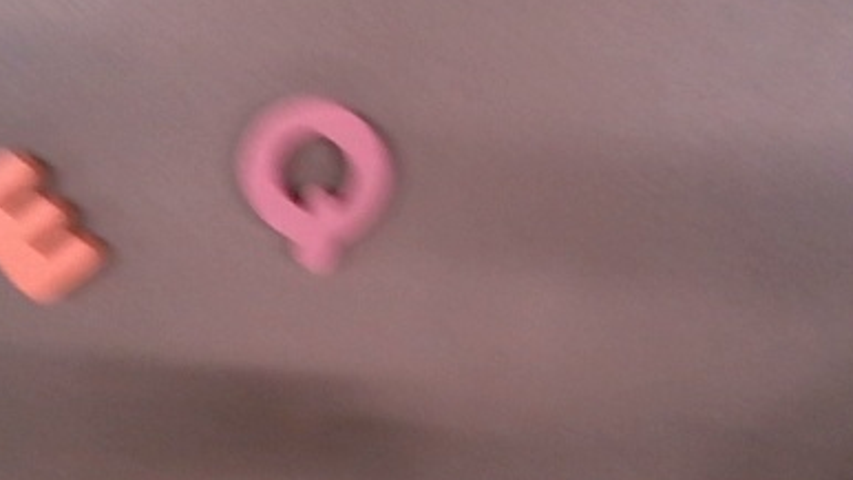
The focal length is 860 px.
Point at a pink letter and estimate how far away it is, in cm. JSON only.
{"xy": [317, 220], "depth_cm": 20.0}
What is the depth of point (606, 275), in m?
0.21
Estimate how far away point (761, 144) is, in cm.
20.6
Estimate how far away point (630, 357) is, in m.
0.21
